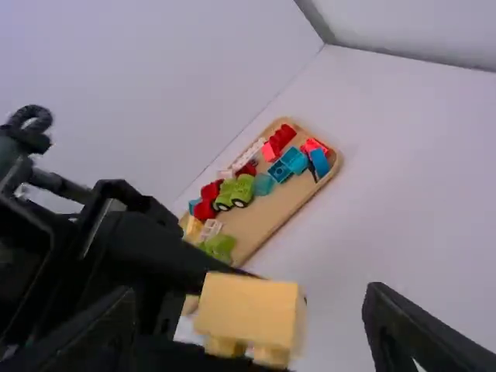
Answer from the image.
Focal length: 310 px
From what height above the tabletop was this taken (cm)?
The camera is 29.8 cm above the tabletop.
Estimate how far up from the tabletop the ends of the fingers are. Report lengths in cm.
The tool tip's height over the tabletop is 23.1 cm.
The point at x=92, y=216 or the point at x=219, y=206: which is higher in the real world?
Of the point at x=92, y=216 and the point at x=219, y=206, the point at x=92, y=216 is higher.
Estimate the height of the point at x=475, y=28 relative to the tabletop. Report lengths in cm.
Relative to the tabletop, the height of the point at x=475, y=28 is 3.9 cm.
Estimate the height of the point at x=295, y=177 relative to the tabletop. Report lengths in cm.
Measured up from the tabletop, the point at x=295, y=177 is at 0.0 cm.
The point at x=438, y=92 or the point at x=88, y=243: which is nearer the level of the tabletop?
The one that's lower is the point at x=438, y=92.
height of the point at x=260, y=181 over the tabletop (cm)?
Relative to the tabletop, the height of the point at x=260, y=181 is 2.0 cm.
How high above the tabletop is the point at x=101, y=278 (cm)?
Measured up from the tabletop, the point at x=101, y=278 is at 25.8 cm.
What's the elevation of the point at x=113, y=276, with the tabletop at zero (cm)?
The point at x=113, y=276 is 25.3 cm above the tabletop.
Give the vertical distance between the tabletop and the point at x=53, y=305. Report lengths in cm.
Relative to the tabletop, the height of the point at x=53, y=305 is 26.6 cm.
